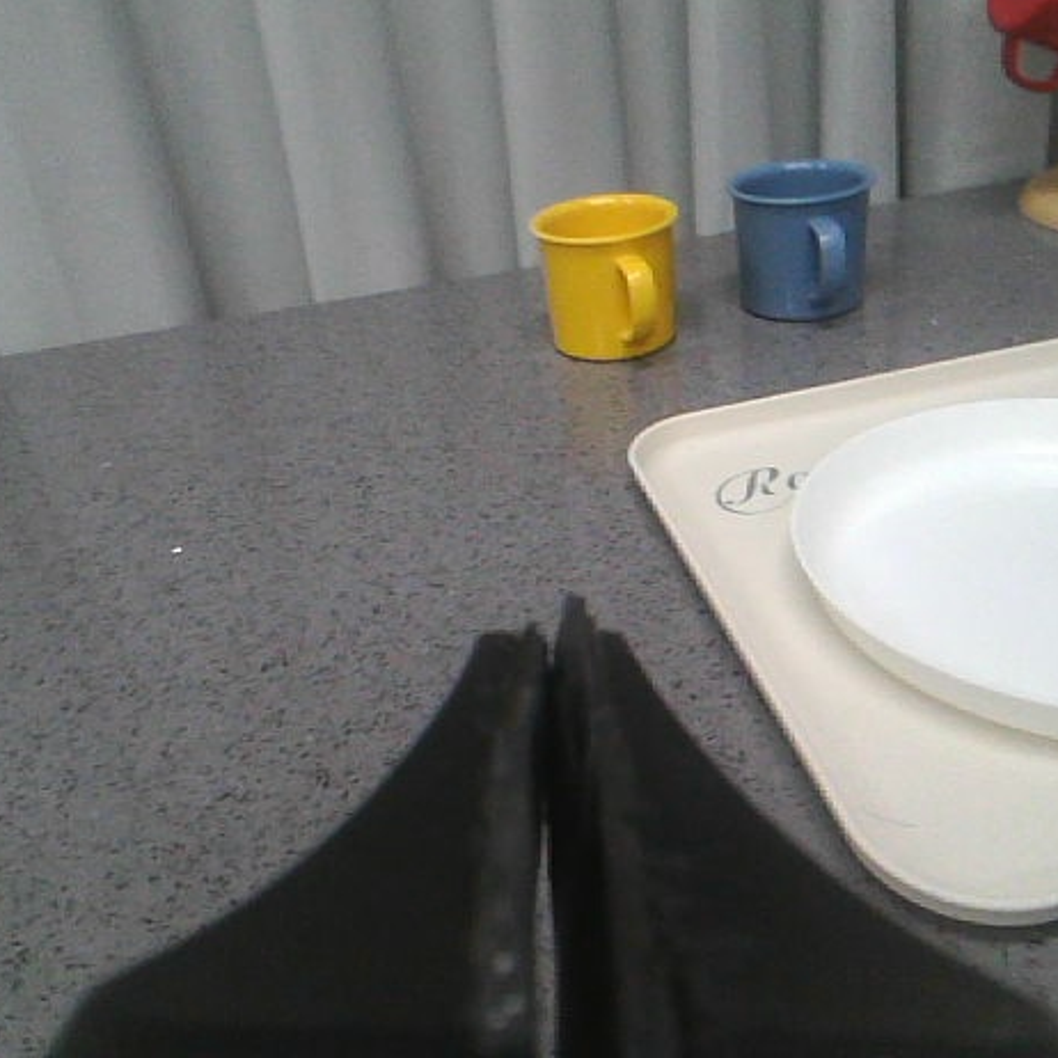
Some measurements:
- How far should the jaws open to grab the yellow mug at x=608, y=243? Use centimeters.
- About 6.7 cm.
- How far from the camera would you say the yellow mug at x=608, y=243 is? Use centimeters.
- About 55.8 cm.
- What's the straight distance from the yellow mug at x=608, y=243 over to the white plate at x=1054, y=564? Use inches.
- About 10.5 in.
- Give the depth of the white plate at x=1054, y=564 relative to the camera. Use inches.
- About 15.2 in.
